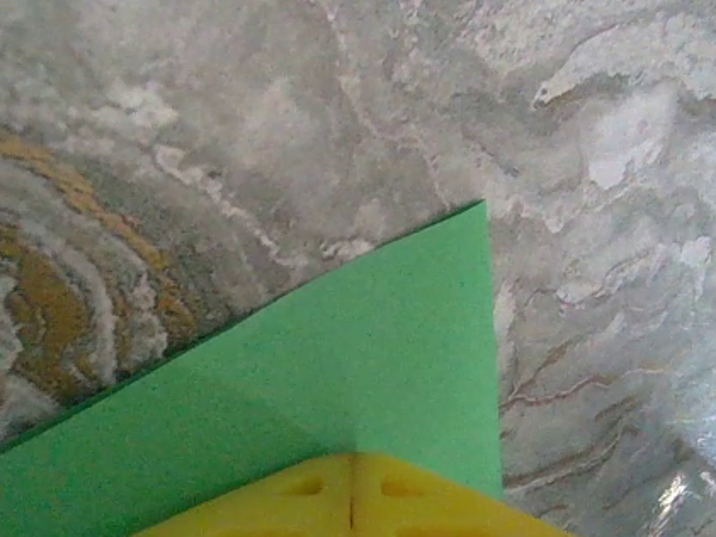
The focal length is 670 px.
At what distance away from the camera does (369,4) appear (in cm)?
7.1

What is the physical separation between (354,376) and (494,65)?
4.4 cm

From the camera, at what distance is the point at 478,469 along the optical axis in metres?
0.115

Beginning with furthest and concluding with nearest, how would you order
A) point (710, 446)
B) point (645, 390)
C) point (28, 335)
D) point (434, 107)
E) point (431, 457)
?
1. point (710, 446)
2. point (645, 390)
3. point (431, 457)
4. point (434, 107)
5. point (28, 335)

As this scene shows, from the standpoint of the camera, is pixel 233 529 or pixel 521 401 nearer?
pixel 233 529

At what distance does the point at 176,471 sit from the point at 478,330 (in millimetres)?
49

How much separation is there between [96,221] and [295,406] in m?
0.034

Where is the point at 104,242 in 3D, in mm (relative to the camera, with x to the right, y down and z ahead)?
(-24, -2, 62)

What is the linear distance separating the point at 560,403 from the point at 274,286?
7.3 centimetres

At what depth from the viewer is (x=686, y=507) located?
19.2cm

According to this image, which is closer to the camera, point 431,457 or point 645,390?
point 431,457

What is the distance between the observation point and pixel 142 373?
6.9cm

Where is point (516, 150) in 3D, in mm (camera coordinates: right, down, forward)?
(22, -17, 94)

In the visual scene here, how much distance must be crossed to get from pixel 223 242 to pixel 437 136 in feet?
0.102

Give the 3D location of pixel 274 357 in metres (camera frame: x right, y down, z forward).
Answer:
(-0.010, 0.010, 0.078)

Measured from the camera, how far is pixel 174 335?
0.229 feet

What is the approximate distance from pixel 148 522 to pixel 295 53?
0.053m

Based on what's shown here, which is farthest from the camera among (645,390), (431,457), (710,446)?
(710,446)

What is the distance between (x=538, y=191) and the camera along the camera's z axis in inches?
3.94

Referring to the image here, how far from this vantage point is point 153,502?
73 millimetres

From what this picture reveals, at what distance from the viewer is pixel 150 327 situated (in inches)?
2.67

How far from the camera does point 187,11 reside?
0.194 feet

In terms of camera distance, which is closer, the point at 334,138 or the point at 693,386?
the point at 334,138
